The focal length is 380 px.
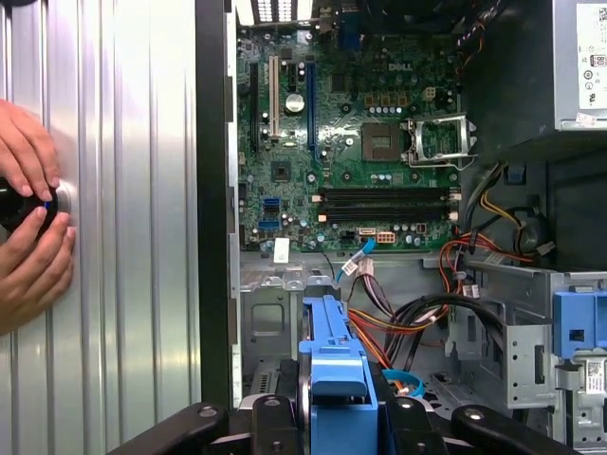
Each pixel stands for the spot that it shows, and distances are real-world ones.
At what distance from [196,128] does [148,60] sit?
9.22 inches

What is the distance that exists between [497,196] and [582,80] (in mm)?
170

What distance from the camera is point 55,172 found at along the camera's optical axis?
39.8cm

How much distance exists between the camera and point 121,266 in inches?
16.51

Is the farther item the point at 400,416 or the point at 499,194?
the point at 499,194

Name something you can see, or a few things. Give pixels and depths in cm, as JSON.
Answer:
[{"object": "small black knob", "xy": [19, 205], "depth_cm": 36.7}]

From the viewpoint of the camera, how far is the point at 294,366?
139 millimetres

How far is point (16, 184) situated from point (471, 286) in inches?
18.10

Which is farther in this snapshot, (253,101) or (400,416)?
(253,101)

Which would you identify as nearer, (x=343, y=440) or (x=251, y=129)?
(x=343, y=440)

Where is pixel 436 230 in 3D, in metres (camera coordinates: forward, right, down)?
(0.415, 0.147, -0.002)

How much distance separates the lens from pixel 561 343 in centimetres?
26.3

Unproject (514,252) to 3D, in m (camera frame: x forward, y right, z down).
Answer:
(0.418, 0.237, 0.022)

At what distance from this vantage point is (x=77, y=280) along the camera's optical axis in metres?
0.417

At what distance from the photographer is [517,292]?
0.312m

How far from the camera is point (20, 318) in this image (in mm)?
391

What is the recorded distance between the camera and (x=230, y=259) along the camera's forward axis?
25.7 cm

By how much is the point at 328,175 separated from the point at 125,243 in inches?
9.41
